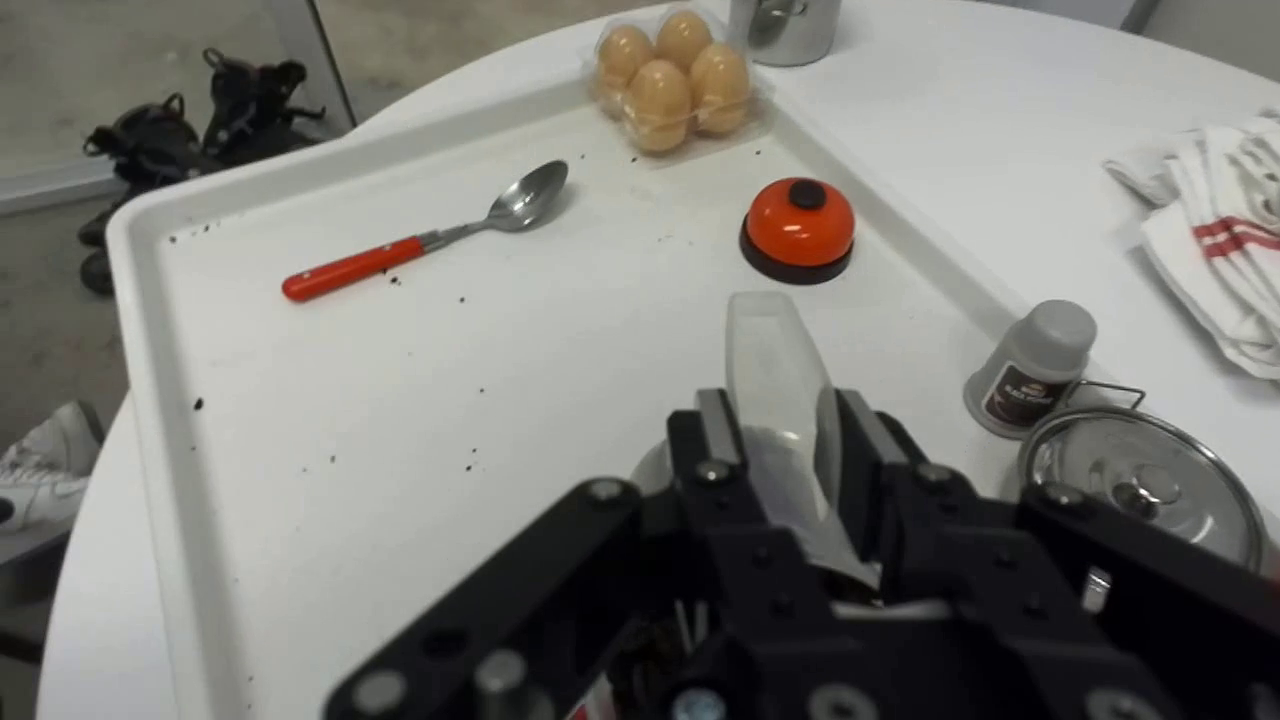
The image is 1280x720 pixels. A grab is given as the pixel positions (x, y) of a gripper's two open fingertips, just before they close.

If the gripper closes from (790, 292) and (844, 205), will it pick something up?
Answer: Yes

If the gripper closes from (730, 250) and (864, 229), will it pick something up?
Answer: Yes

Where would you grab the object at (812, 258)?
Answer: [[734, 257], [859, 221]]

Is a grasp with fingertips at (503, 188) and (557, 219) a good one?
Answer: Yes

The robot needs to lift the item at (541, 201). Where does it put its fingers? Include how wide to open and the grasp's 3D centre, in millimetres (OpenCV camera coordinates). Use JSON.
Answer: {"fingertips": [[502, 181], [567, 222]], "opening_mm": 62, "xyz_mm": [-73, -108, 492]}

